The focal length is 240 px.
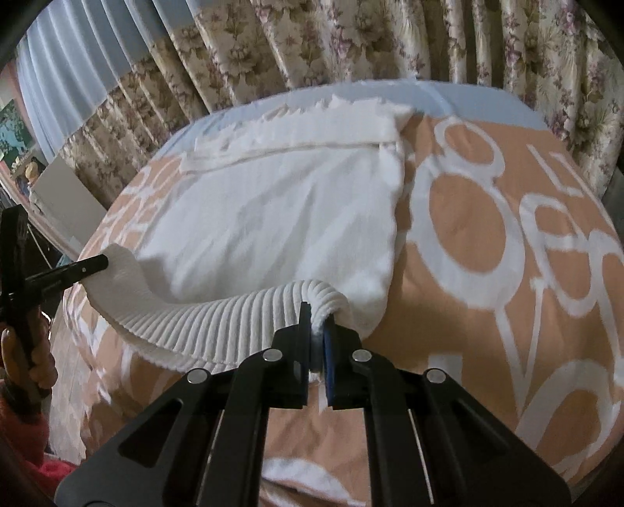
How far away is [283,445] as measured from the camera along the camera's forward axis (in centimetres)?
12.7

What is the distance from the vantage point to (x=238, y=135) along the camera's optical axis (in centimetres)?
43.0

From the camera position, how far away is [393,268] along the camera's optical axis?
0.185 m

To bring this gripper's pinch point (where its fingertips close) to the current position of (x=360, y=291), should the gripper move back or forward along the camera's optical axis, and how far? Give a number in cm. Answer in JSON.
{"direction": "forward", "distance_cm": 5.0}

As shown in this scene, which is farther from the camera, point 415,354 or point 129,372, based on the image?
point 129,372

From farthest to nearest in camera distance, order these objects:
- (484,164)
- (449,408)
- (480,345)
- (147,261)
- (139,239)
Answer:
(139,239) → (147,261) → (484,164) → (480,345) → (449,408)

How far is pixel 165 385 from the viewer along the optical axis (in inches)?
6.61

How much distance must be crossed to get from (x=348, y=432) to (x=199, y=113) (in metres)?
1.128

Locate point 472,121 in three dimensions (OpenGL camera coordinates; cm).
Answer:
(26.8, 21.5, -29.4)

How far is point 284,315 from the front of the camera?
0.150 m

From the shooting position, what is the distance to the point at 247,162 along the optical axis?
361mm

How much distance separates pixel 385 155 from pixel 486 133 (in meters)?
0.192

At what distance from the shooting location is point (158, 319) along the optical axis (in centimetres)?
15.3

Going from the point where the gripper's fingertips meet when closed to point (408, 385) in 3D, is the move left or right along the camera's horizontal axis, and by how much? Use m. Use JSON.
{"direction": "right", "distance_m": 0.031}

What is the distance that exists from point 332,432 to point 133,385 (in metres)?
0.211

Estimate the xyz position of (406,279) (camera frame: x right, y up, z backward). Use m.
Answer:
(0.076, -0.024, -0.182)

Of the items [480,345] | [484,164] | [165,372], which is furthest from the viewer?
[484,164]

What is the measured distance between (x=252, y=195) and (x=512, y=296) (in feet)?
0.992

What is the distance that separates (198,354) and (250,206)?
190 mm

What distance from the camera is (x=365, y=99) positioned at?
1.264 feet

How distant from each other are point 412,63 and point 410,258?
2.215 feet

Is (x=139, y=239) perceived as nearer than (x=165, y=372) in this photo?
No

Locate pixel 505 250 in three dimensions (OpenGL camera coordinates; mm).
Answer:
(174, -1, -166)

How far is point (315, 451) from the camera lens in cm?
12.1

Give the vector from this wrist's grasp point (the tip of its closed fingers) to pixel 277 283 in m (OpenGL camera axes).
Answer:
(-0.031, 0.007, -0.076)

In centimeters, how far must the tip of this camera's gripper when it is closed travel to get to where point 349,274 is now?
7.0

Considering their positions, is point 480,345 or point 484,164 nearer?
point 480,345
